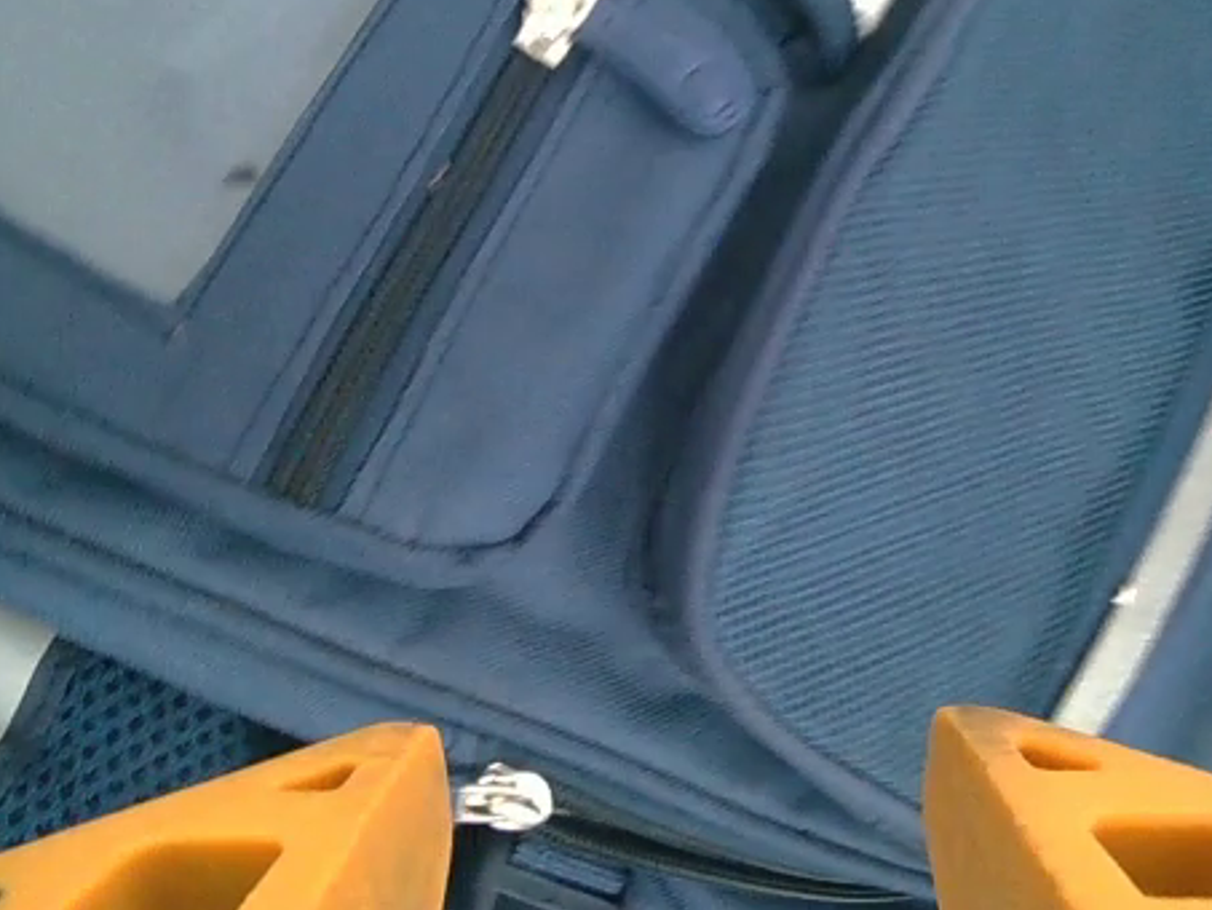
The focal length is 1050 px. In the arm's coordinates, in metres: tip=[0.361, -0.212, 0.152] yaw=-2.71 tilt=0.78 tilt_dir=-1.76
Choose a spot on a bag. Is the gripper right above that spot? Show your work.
Bag: pixel (1028, 279)
Going straight down, the gripper lands at: (438, 673)
Gap right in the image: about 0.111 m
Gap up in the image: about 0.070 m
Image right, in the arm's axes = (cos(yaw), sin(yaw)) = (cos(-2.71), sin(-2.71)) = (-0.908, -0.418)
Image up, in the arm's axes = (-sin(yaw), cos(yaw)) = (0.418, -0.908)
Move = gap right * image right + gap up * image up = 0.111 * (-0.908, -0.418) + 0.070 * (0.418, -0.908) = (-0.072, -0.110) m
Goal = tip + move = (0.361, -0.212) + (-0.072, -0.110) = (0.289, -0.322) m
Length of the move = sqrt((-0.072)^2 + (-0.110)^2) = 0.131 m
Lined up (within 0.02 m)? 0.131 >= 0.02, so no
